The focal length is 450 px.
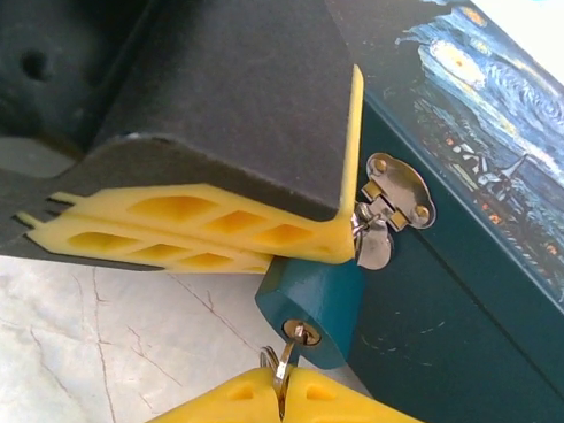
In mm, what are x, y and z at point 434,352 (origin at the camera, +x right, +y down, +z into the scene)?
(42, 39, 124)

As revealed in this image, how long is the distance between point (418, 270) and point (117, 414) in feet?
0.329

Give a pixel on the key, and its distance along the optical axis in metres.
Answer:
(286, 363), 0.086 metres

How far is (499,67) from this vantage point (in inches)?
6.60

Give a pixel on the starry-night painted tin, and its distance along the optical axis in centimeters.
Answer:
(510,168), 12.0 centimeters

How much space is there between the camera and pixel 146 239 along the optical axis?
6.9 centimetres

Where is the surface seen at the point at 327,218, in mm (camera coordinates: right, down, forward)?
(7, 1, 66)

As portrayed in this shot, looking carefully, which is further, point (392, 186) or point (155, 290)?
point (155, 290)

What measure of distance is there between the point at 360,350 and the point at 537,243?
2.70 inches

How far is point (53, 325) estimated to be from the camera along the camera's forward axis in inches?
5.65

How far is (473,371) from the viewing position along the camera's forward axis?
11.7cm

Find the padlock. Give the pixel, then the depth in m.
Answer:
(309, 299), 0.085 m

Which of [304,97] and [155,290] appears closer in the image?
[304,97]

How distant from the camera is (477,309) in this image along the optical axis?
10.8 centimetres

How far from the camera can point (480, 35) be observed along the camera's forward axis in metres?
0.184

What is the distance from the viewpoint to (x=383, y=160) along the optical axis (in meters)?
0.111

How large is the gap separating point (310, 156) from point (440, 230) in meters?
0.057

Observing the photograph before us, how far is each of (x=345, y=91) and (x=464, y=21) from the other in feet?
0.458

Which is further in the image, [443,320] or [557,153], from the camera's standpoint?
[557,153]

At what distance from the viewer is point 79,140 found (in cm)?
4.1
